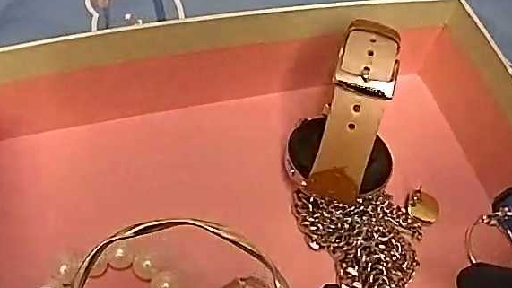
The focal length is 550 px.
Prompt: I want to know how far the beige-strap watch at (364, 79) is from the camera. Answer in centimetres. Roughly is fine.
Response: 16 cm

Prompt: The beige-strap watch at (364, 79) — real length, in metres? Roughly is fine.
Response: 0.06 m

